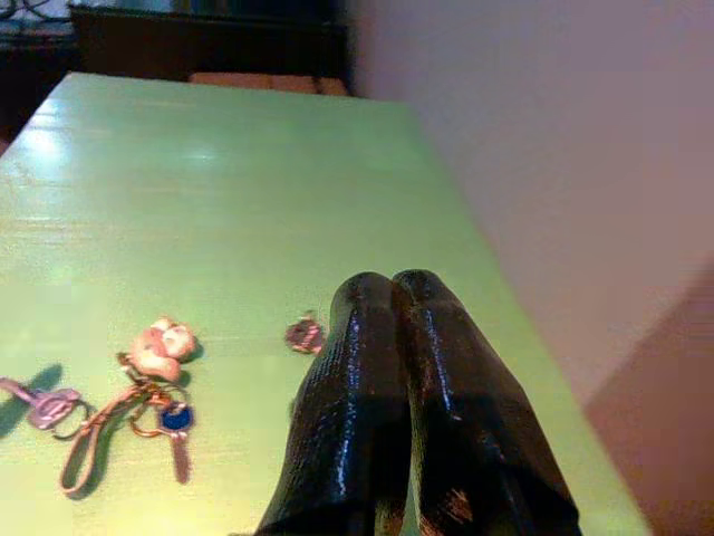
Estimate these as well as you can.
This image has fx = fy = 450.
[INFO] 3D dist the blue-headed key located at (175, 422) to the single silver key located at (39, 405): 3 inches
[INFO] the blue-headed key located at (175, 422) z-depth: 10 inches
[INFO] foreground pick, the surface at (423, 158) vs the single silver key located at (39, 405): the single silver key located at (39, 405)
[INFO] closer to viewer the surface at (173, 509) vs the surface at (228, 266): the surface at (173, 509)
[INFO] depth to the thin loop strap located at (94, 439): 9 inches
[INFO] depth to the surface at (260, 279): 14 inches
